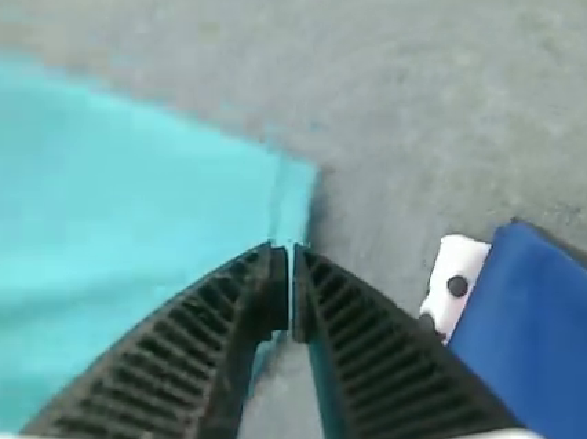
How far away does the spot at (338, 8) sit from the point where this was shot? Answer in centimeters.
28.7
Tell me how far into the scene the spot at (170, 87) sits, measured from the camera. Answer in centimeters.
27.9
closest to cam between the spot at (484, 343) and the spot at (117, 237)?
spot at (484, 343)
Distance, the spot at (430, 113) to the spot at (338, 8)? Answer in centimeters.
6.6
